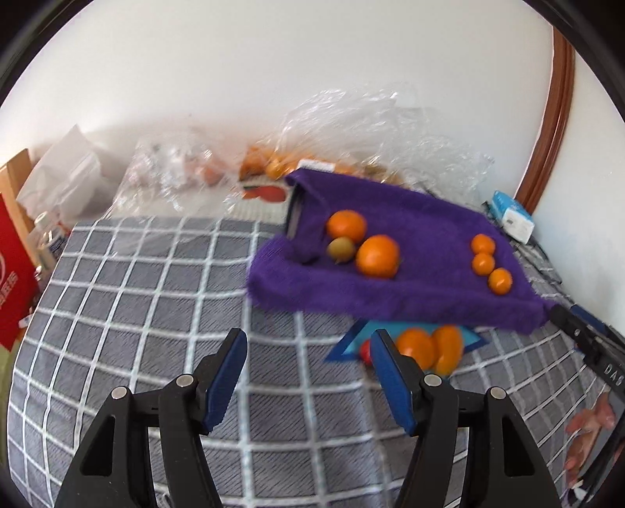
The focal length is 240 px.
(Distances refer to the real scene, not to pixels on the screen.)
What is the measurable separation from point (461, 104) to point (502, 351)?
0.49m

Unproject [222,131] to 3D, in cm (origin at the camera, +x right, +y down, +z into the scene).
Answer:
(-16.3, -26.6, 37.8)

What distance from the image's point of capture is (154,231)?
22.3cm

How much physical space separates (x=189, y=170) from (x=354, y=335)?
10.63 inches

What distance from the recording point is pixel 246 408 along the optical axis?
0.13 m

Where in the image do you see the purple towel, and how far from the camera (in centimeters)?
[422, 250], 27.6 centimeters

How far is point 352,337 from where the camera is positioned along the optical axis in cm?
18.3

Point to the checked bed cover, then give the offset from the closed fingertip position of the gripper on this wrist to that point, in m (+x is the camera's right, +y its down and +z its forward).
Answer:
(136,281), offset (-0.161, -0.025, 0.053)

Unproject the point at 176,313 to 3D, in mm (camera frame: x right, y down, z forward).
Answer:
(-108, 34, 173)

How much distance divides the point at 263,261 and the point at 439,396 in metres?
0.15

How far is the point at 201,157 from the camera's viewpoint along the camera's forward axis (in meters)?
0.27

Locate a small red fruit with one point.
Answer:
(365, 350)

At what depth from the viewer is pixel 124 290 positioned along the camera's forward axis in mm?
175

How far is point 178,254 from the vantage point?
214 mm

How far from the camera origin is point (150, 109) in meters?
0.32

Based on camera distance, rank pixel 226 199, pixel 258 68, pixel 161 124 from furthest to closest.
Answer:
pixel 161 124
pixel 258 68
pixel 226 199

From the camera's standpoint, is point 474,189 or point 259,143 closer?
point 259,143

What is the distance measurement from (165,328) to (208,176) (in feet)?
0.63

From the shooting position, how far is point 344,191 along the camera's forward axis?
0.32m

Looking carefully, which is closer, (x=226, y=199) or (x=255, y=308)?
(x=255, y=308)
